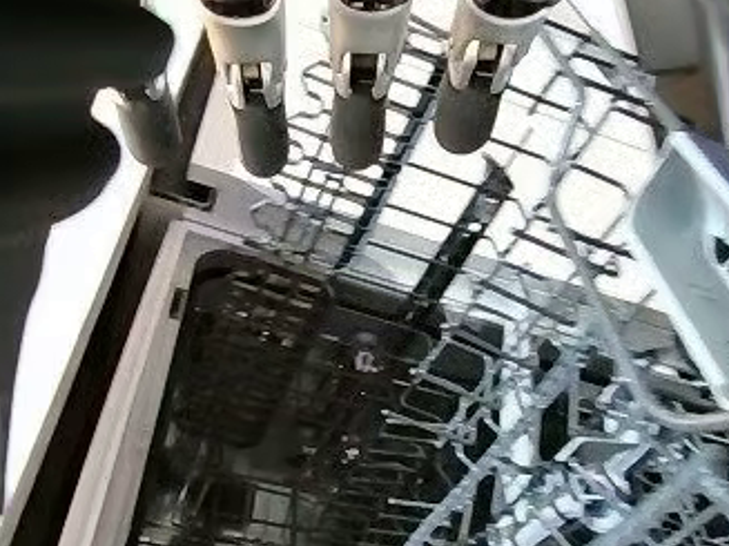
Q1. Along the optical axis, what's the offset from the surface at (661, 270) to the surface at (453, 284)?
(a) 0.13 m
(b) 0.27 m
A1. b

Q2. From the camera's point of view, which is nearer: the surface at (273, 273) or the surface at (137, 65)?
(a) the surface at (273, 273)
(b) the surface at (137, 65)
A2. b

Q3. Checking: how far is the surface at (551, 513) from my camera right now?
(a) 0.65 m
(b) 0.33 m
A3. b

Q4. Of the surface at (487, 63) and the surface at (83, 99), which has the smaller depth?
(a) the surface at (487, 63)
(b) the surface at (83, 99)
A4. b

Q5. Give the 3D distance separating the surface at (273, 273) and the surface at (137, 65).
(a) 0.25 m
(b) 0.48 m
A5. b

